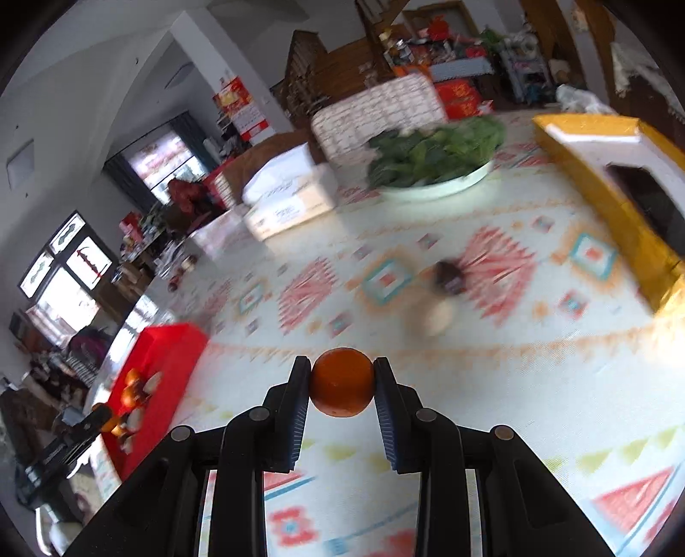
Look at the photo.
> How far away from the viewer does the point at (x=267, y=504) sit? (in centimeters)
13.6 cm
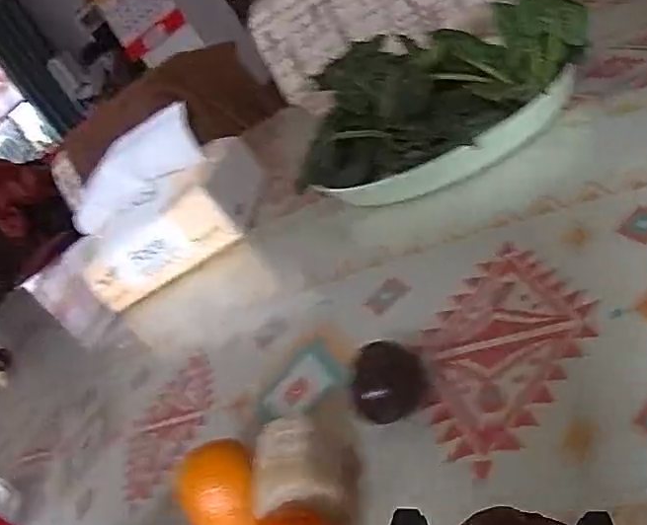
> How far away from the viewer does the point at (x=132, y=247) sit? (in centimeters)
43.9 cm
